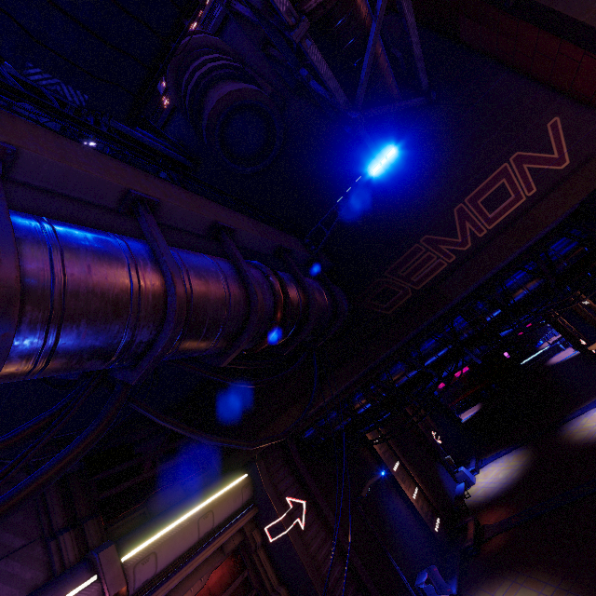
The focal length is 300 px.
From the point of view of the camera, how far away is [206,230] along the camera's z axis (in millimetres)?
5164

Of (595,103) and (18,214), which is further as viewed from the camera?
(595,103)

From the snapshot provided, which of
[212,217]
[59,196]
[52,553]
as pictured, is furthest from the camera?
[52,553]

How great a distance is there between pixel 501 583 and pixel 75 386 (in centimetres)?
1727

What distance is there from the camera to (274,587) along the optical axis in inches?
380

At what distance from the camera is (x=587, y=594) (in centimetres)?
959

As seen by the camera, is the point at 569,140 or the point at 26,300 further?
the point at 569,140

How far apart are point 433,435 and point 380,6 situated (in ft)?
89.5

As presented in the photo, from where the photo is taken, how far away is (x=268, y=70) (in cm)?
1226

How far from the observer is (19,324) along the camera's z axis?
250cm

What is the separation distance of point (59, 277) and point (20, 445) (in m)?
1.99

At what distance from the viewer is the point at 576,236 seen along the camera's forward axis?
9.33m

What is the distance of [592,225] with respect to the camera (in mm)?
8031

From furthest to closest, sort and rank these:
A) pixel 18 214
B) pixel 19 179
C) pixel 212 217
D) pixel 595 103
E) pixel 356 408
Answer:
pixel 356 408 > pixel 595 103 > pixel 212 217 > pixel 19 179 > pixel 18 214

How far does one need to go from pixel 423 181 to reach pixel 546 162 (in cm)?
263

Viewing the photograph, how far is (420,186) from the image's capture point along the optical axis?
8.26m

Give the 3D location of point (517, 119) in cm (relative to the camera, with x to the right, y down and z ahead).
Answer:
(527, -428, 716)

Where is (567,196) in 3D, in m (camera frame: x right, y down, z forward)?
(5.80, -2.19, 6.41)

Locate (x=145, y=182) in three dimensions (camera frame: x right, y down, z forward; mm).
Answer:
(-2173, -1655, 4254)

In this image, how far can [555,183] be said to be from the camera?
21.7 ft

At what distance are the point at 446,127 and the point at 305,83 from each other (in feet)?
13.4

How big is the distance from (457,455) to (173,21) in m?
31.6

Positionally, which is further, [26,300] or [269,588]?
[269,588]
